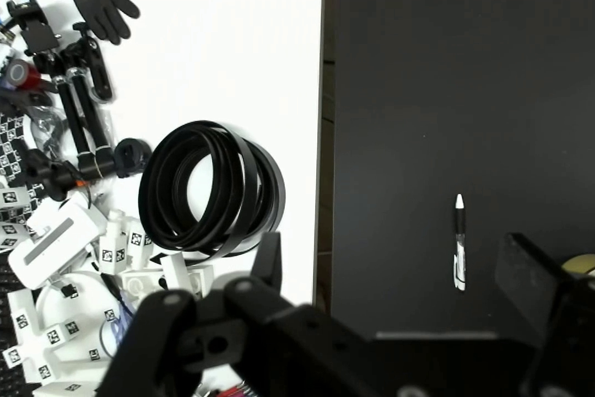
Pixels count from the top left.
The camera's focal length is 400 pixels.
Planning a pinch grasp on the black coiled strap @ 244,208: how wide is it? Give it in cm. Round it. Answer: About 24 centimetres
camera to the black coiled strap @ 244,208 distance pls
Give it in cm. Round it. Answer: About 59 centimetres
